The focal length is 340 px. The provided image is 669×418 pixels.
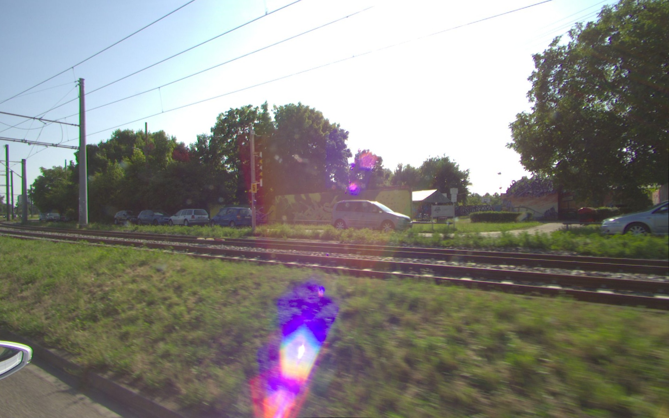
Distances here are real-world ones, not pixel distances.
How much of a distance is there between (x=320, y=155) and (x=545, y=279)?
37406 mm

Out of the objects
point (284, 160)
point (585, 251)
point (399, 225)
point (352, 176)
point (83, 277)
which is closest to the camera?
point (83, 277)

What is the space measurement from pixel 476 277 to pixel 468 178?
70.1m

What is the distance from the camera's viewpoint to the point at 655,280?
5539 mm

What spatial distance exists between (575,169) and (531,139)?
2914 mm

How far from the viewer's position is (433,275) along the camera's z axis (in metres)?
6.24

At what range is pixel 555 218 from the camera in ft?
126

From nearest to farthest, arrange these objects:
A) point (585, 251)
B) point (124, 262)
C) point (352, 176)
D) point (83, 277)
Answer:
1. point (83, 277)
2. point (124, 262)
3. point (585, 251)
4. point (352, 176)

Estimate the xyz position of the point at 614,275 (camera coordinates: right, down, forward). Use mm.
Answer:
(4824, 995, 5908)

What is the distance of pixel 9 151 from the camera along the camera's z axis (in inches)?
2289

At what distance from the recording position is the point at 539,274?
5.56 m

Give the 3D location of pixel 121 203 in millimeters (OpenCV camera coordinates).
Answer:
(-24427, -1244, 39177)

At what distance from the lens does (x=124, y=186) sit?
1594 inches

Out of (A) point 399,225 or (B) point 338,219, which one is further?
(B) point 338,219

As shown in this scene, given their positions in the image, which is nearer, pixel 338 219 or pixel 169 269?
pixel 169 269

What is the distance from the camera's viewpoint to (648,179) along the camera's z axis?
18290 millimetres

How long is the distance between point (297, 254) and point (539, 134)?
716 inches

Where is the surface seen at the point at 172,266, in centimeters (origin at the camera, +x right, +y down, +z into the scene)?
(-266, 80, 561)

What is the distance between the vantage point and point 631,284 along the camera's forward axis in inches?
196

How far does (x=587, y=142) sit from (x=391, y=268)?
725 inches

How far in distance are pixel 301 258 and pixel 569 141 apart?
65.2 feet

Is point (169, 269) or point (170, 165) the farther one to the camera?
point (170, 165)

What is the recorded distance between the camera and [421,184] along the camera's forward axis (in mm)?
69380
